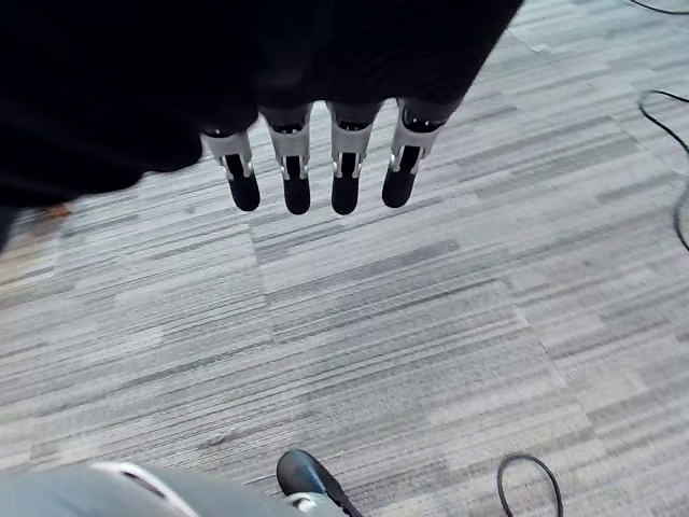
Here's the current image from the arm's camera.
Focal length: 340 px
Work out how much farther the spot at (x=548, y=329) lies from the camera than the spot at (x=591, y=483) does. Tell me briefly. By about 4.1 inches.
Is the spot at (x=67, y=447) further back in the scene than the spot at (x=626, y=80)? No
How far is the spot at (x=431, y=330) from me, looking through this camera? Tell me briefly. Looks like 22.3 inches.
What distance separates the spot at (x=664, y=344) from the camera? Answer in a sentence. That's 20.5 inches.
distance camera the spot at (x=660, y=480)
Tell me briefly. Estimated at 17.2 inches.
